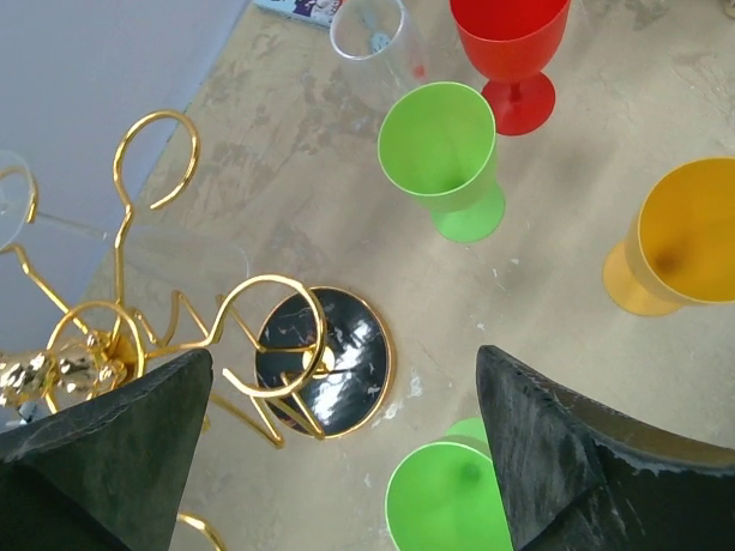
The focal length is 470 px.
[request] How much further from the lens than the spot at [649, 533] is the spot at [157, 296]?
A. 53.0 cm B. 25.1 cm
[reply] A
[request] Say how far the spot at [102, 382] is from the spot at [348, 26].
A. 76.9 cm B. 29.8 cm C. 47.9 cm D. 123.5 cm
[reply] B
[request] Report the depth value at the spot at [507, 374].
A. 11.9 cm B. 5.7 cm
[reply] A
